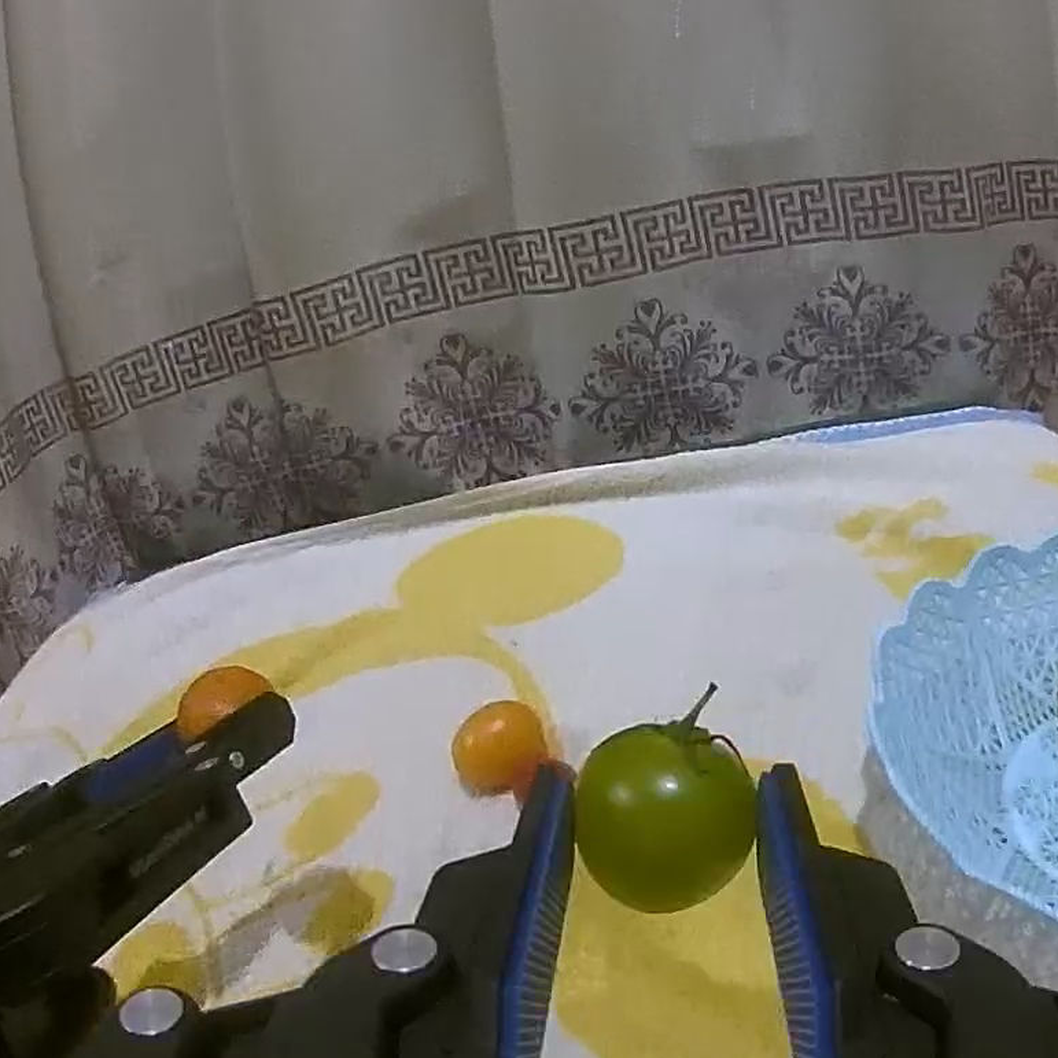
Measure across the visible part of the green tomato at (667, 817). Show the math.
Actual size ≈ 2.9 cm
Edges: (625, 729), (705, 897)
Size in pixels = √((705 − 625)² + (897 − 729)²) = 186 px
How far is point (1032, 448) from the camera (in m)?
0.517
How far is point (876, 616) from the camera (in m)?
0.409
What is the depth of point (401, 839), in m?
0.349
